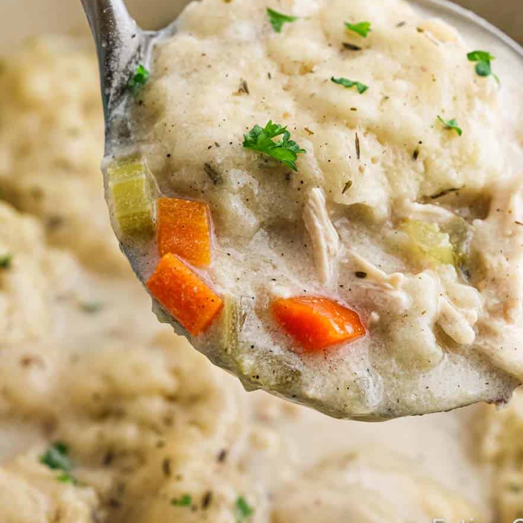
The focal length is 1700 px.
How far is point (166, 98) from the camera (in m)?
0.34
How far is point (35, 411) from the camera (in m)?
0.37
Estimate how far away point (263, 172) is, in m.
0.33
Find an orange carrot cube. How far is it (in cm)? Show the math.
Position in the image: (317, 321)
Endpoints: (272, 311), (365, 331)
Span in pixels = √((365 - 272)² + (331 - 311)²) = 95 px
Physical span ≈ 1.8 cm
Depth = focal length · physical span / span in pixels = 1700 · 1.8 / 95 = 32.2 cm
